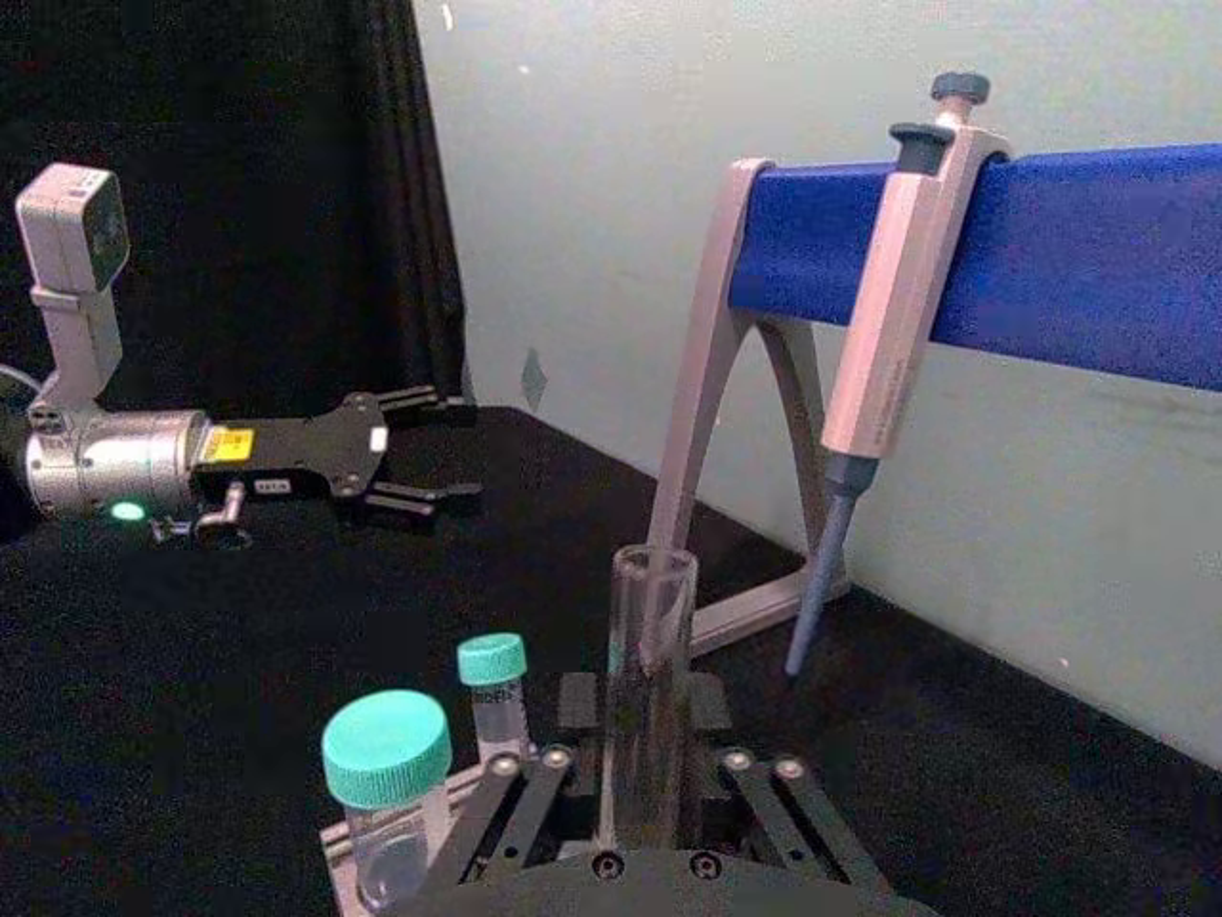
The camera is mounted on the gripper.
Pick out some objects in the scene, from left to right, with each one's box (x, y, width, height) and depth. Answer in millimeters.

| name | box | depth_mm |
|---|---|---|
| black curtain | [0, 0, 462, 418] | 925 |
| teal-capped small vial | [323, 690, 130, 225] | 201 |
| teal-capped small vial | [458, 632, 73, 134] | 239 |

